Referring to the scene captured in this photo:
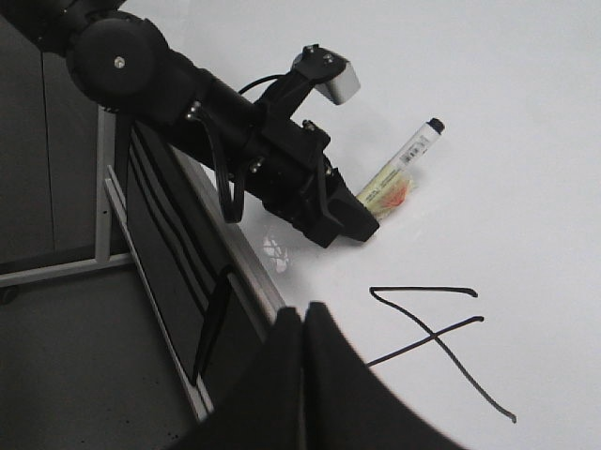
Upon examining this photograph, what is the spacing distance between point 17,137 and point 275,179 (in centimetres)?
86.9

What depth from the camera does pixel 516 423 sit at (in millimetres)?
302

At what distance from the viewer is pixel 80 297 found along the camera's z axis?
1.30m

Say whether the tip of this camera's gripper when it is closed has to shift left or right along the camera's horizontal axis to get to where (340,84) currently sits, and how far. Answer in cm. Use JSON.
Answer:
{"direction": "right", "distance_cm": 2.3}

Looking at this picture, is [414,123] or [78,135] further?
[78,135]

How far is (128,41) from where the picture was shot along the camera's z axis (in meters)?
0.25

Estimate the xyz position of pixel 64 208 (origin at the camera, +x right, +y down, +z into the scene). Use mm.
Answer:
(-595, -16, 1148)

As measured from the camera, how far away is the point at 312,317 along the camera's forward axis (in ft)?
0.34

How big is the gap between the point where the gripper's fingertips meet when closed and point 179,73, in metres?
0.21

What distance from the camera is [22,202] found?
108.5 centimetres

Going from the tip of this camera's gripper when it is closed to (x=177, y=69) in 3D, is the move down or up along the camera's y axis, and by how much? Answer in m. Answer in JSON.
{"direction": "up", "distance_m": 0.118}

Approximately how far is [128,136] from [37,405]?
0.72 m

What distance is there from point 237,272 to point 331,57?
0.746 feet

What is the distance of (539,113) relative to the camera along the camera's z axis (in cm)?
38.8

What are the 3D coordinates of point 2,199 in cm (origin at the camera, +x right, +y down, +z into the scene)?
(-69.0, -3.6, 105.9)

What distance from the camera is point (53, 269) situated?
1.26m

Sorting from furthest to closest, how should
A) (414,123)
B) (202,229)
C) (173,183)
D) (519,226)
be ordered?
1. (173,183)
2. (202,229)
3. (414,123)
4. (519,226)

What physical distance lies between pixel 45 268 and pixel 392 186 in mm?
1182

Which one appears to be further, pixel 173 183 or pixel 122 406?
pixel 122 406

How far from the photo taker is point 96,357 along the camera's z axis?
1.19 meters

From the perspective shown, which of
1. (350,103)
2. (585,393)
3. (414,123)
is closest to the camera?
(585,393)

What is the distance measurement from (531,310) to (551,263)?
0.04 metres

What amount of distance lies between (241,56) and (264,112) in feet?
0.97

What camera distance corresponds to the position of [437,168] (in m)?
0.40

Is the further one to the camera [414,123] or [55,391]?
[55,391]

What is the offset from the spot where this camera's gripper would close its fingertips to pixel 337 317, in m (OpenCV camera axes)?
(0.026, 0.052, 0.260)

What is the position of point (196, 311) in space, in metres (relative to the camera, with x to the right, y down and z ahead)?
(-0.158, 0.142, 0.675)
